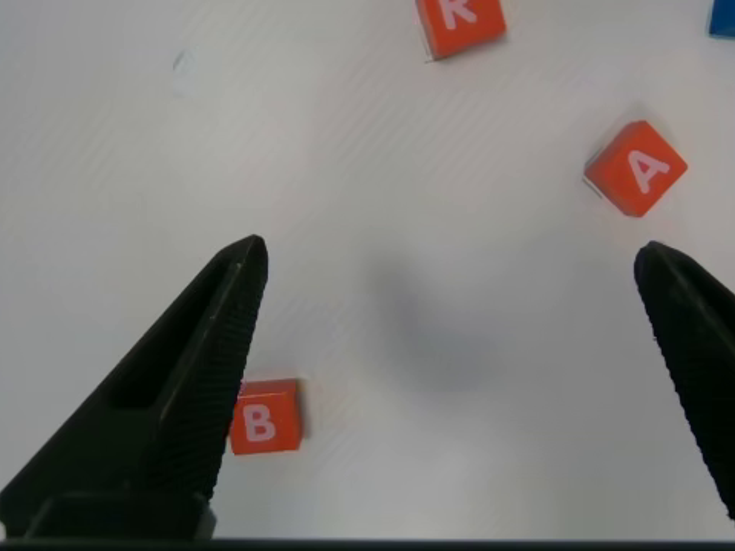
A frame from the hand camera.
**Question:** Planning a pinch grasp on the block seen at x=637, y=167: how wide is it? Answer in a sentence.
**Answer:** Edge to edge, the block seen at x=637, y=167 spans 3.3 cm.

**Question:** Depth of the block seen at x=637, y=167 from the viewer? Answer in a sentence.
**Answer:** The block seen at x=637, y=167 sits 20.8 cm from the camera.

